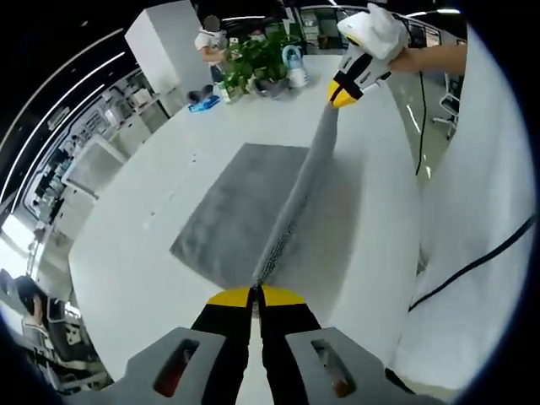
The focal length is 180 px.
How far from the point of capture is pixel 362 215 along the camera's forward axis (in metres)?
0.274

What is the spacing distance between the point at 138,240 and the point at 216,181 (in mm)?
265

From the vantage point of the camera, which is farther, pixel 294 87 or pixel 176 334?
pixel 294 87

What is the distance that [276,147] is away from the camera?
430 millimetres

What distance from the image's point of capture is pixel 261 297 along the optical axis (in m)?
0.095

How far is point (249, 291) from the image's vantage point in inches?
3.87

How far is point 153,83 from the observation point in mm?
2569

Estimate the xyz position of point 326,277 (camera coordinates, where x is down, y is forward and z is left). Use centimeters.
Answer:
(10.5, 23.5, -9.4)

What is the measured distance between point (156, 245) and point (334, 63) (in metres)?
1.431

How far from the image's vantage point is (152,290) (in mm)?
290

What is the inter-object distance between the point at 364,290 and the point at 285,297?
0.194 meters

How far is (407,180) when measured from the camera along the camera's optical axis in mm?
282

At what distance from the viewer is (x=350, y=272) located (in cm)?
22.8

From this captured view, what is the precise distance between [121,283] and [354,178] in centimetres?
60.3

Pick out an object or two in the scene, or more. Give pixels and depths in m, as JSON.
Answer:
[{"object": "white table", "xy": [135, 253], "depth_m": 0.360}, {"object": "blue-and-white kettle", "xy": [295, 67], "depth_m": 0.584}, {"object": "grey towel", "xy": [240, 207], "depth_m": 0.343}]

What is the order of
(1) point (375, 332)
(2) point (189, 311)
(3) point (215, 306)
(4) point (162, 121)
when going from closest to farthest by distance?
(3) point (215, 306), (1) point (375, 332), (2) point (189, 311), (4) point (162, 121)

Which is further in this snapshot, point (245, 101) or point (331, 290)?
point (245, 101)

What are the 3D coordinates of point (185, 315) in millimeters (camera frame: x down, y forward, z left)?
(194, 248, 136)
